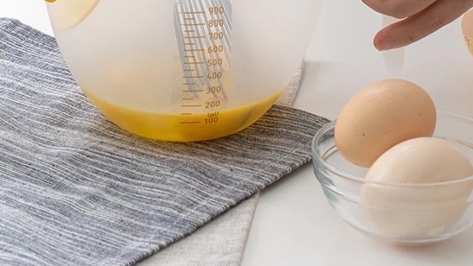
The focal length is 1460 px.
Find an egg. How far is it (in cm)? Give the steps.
Position in the image: (418, 188)
Edges: (367, 216), (469, 161)
Span in pixels = √((469 - 367)² + (216 - 161)²) = 116 px
Physical span ≈ 5.5 cm
Depth = focal length · physical span / span in pixels = 1460 · 5.5 / 116 = 69.2 cm
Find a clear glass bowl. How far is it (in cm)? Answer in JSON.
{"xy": [414, 199], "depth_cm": 67.9}
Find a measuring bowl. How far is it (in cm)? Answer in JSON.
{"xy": [190, 10], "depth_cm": 74.7}
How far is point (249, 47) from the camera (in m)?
0.765
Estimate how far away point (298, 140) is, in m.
0.786
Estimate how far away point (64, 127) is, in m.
0.804
